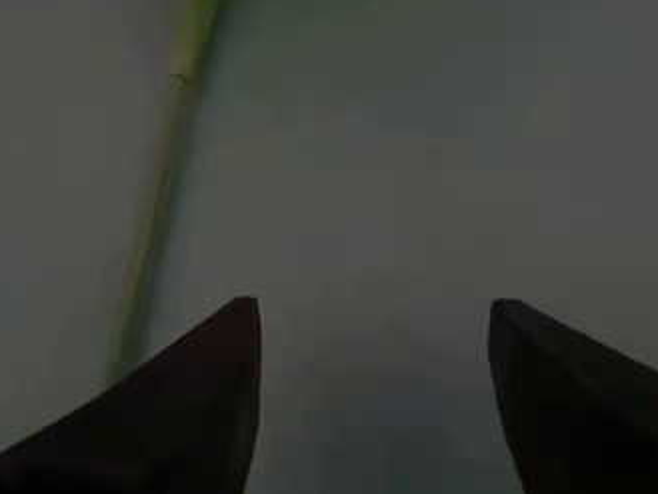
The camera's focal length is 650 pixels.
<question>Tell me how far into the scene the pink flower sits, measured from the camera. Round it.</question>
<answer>I can't tell, because I don't see any pink flower.</answer>
